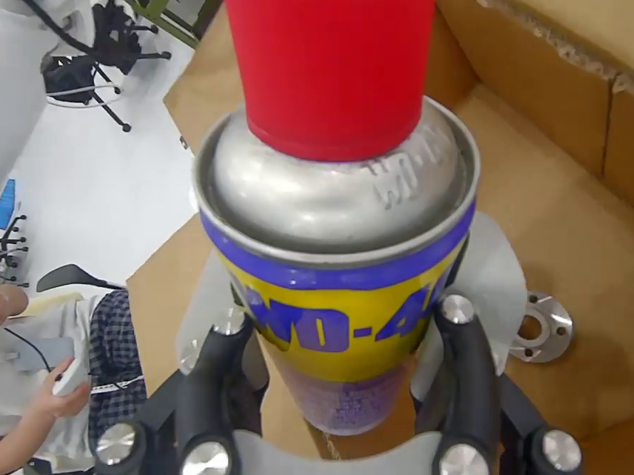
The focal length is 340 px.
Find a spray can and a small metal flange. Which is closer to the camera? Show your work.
Spray can: at (333, 228), depth: about 6.6 cm
Small metal flange: at (538, 328), depth: about 26.3 cm
Compare the depths: 6.6 < 26.3
Answer: spray can
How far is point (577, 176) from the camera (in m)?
0.266
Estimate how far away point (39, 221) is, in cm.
271.0
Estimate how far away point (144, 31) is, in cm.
207.6
